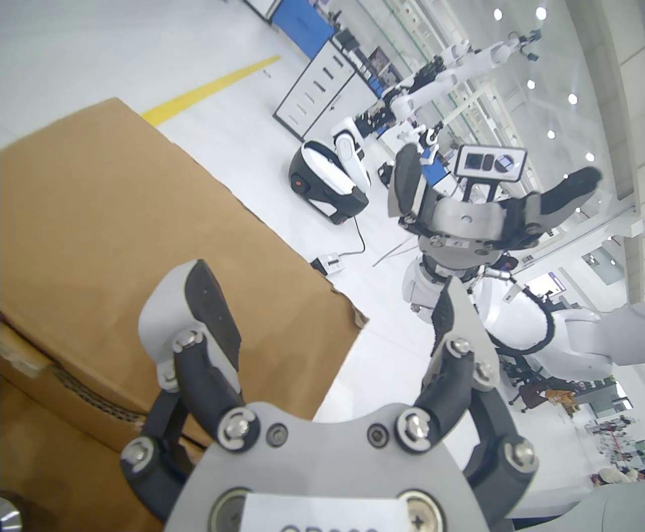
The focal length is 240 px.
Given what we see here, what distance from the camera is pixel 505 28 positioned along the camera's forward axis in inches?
200.07

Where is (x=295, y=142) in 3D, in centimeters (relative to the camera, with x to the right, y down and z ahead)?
(-35.0, -131.6, 252.8)

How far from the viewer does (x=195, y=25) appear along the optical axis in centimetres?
234.6

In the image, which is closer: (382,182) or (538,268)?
(382,182)

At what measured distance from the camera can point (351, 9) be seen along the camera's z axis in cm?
625.6

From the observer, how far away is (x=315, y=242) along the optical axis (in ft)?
5.96

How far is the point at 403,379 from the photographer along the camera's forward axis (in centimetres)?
164.9

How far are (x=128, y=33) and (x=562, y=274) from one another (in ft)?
31.90

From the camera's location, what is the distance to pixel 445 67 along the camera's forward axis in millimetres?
1480

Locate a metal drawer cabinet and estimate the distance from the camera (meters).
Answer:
(314, 95), 2.309 meters

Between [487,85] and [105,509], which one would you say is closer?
[105,509]

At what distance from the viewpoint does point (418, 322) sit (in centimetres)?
227.2

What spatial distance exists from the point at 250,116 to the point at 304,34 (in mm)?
5025

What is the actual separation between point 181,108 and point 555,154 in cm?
895.1

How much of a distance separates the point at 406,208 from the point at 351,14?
368.94 inches

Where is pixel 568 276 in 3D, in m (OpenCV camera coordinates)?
(6.834, 0.292, 6.458)

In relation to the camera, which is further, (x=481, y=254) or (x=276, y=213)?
(x=276, y=213)

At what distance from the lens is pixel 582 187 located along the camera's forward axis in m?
0.14
